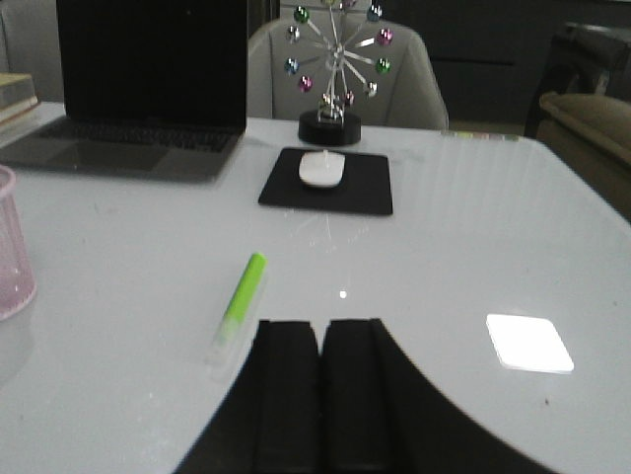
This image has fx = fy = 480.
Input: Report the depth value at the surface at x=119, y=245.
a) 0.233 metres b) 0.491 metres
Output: b
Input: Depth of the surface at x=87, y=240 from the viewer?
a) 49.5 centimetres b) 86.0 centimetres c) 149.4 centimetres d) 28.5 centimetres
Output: a
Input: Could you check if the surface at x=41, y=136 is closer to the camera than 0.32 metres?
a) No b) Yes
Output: a
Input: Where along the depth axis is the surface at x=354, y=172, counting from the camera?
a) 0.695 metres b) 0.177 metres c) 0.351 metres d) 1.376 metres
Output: a
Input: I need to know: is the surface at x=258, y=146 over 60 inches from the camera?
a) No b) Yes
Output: a
